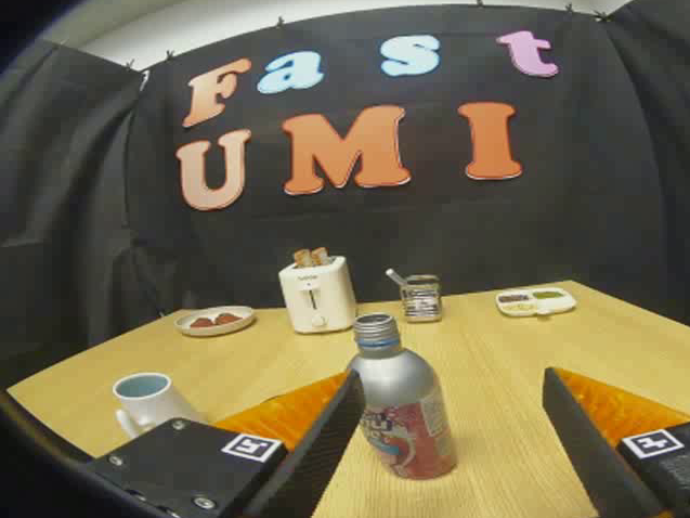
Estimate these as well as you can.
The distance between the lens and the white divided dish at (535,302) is 608 millimeters.
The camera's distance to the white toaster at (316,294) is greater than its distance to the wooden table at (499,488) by 522 millimeters.
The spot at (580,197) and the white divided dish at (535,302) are 424 millimeters apart.
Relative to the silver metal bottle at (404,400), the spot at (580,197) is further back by 562 millimeters.
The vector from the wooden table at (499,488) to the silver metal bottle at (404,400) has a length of 126 millimeters.
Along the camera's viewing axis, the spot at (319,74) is 937 millimeters out.
